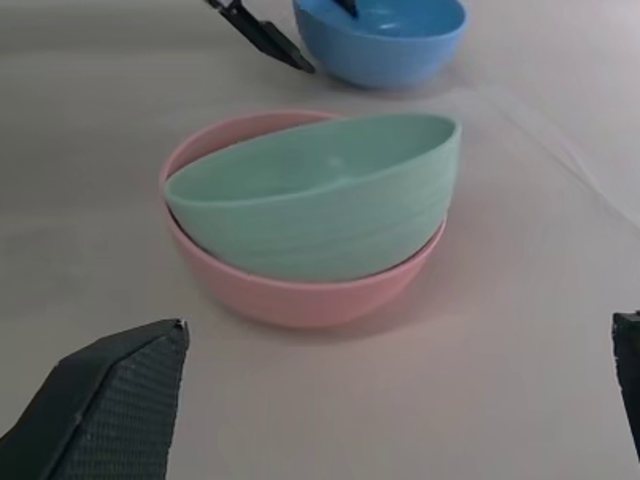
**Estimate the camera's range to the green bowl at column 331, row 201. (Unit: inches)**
9.5

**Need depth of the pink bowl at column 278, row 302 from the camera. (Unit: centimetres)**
27.0

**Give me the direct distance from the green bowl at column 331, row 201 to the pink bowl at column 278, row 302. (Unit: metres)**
0.054

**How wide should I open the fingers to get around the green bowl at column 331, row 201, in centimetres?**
11.9

